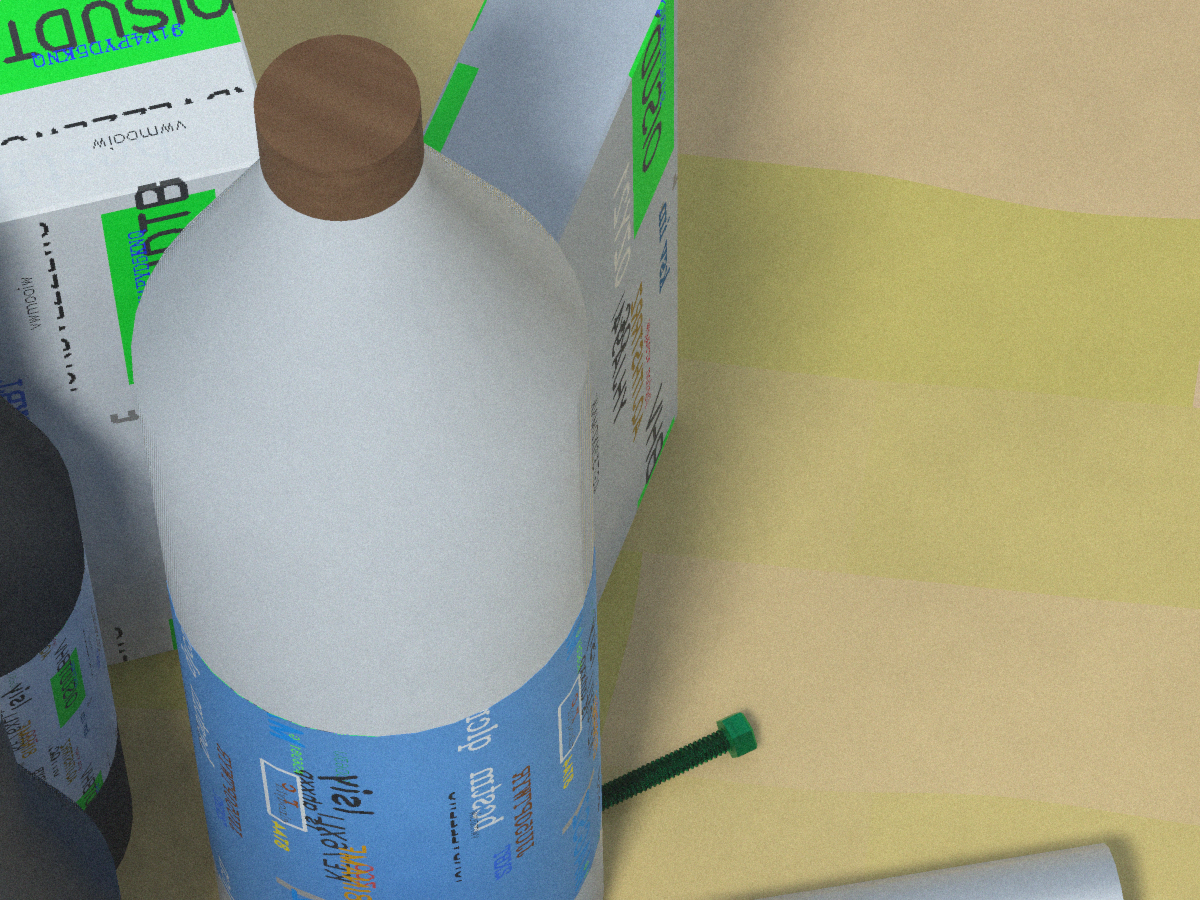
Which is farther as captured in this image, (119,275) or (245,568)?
(119,275)

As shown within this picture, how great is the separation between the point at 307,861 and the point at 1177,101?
34.7 cm

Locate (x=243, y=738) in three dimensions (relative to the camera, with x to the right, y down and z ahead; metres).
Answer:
(-0.073, 0.059, 1.056)

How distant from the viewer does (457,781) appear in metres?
1.06

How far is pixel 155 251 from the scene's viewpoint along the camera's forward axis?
108.5 cm

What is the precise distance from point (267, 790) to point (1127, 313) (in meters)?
0.30

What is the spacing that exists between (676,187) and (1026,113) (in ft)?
0.53

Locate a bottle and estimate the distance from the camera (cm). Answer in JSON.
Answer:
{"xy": [377, 509], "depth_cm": 96.6}

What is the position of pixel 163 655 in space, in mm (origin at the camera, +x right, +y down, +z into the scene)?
(-103, 49, 1224)

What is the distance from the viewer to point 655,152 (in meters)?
1.14

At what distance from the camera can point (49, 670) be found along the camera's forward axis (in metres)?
1.10

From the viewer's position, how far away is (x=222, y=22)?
3.568 ft

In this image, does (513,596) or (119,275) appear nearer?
(513,596)

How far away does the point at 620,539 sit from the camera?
48.52 inches

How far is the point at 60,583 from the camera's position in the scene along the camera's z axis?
1084 millimetres

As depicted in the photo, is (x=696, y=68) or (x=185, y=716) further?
(x=696, y=68)

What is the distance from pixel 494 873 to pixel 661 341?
165mm

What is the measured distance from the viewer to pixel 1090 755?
1206 mm
